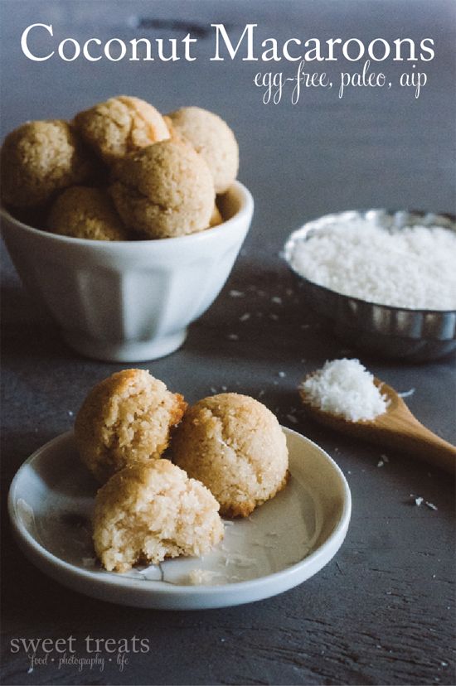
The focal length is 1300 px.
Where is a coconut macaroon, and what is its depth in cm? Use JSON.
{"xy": [152, 516], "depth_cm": 45.5}
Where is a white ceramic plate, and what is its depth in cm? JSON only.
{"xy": [167, 585], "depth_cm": 44.1}
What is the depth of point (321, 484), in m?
0.505
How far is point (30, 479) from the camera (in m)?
0.503
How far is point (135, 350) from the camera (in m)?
0.650
